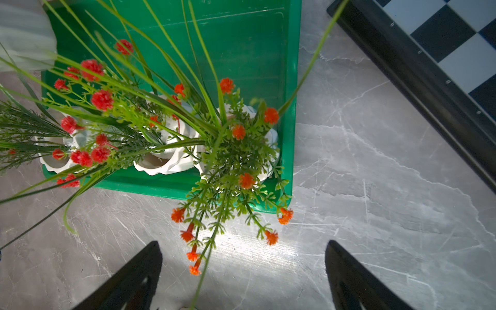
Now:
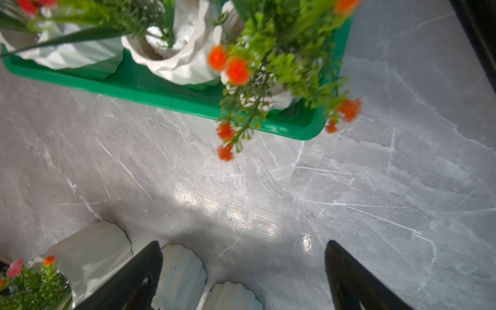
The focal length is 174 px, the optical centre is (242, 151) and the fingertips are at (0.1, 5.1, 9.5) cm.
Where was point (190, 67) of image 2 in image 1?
[179, 165]
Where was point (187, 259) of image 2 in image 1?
out of view
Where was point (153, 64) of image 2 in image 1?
[151, 171]
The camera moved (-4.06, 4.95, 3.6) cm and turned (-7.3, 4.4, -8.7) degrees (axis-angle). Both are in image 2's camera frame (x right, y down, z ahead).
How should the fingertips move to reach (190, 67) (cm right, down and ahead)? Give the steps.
Match in image 1: (179, 165)
Lens distortion: small, but non-square pixels can throw off triangulation
Depth ≈ 15.8 cm
Right of the camera ≈ -4.8 cm
Down from the camera ≈ -7.1 cm
Offset = (right, down, depth) - fingertips = (-4.8, -7.1, 15.8) - (0.1, 5.1, 9.5) = (-4.9, -12.2, 6.3) cm
Is that point where the fingertips would close? no
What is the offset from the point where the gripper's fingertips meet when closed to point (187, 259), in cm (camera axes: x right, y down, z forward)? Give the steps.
Match in image 1: out of view, so can't triangulate
Depth ≈ 24.7 cm
Right of the camera ≈ -7.8 cm
Down from the camera ≈ 14.4 cm
Offset = (right, down, depth) - fingertips = (-7.8, 14.4, 24.7) - (0.1, 5.1, 9.5) = (-7.9, 9.3, 15.2) cm
Is that point where the fingertips would close? no
